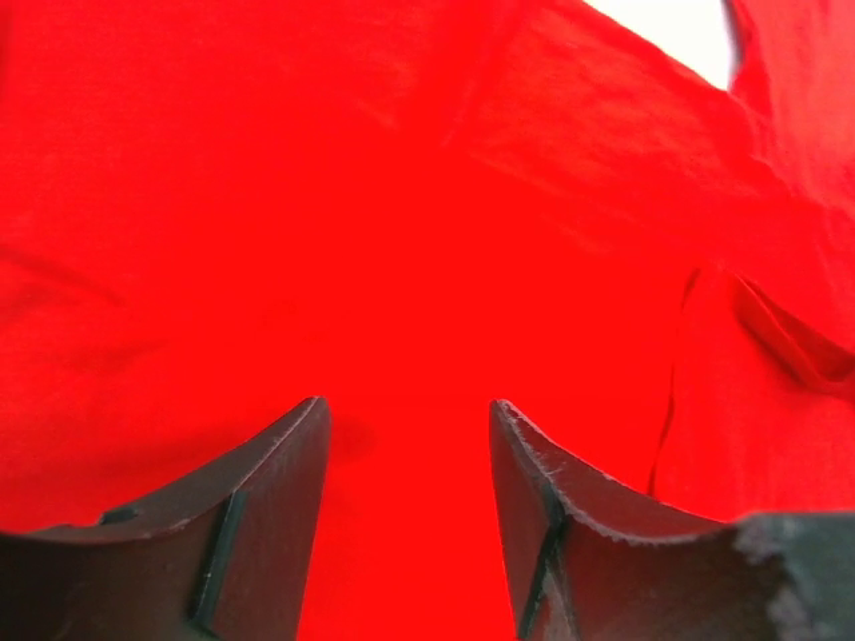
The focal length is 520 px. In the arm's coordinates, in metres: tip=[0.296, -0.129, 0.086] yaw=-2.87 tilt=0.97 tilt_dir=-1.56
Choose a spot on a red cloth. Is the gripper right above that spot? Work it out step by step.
Red cloth: pixel (414, 212)
Going straight down, the gripper lands at: (350, 396)
Offset right in the image ~ 0.028 m
Offset up in the image ~ 0.081 m
Image right, in the arm's axes = (cos(yaw), sin(yaw)) = (cos(-2.87), sin(-2.87)) = (-0.963, -0.268)
Image up, in the arm's axes = (-sin(yaw), cos(yaw)) = (0.268, -0.963)
Move = offset right * image right + offset up * image up = 0.028 * (-0.963, -0.268) + 0.081 * (0.268, -0.963) = (-0.005, -0.086) m
Goal = tip + move = (0.296, -0.129) + (-0.005, -0.086) = (0.291, -0.215) m
Distance to move = sqrt((-0.005)**2 + (-0.086)**2) = 0.086 m
Lined up (within 0.02 m)? 0.086 >= 0.02, so no
